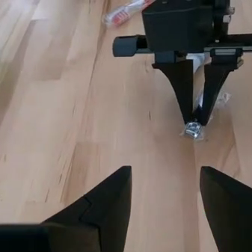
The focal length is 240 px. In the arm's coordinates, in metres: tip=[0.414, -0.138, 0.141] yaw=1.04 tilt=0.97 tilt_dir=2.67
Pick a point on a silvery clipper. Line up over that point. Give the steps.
Silvery clipper: pixel (192, 132)
Going straight down, the gripper lands at: (169, 245)
Error right in the picture ~ 0.033 m
Error up in the picture ~ 0.116 m
Picture right, in the arm's axes = (cos(yaw), sin(yaw)) = (cos(1.04), sin(1.04)) = (0.506, 0.862)
Picture up, in the arm's axes = (-sin(yaw), cos(yaw)) = (-0.862, 0.506)
Move = error right * picture right + error up * picture up = 0.033 * (0.506, 0.862) + 0.116 * (-0.862, 0.506) = (-0.083, 0.087) m
New position = tip + move = (0.414, -0.138) + (-0.083, 0.087) = (0.331, -0.051) m
Length of the move = sqrt((-0.083)**2 + 0.087**2) = 0.120 m
Lined up already (within 0.02 m)? 0.120 >= 0.02, so no
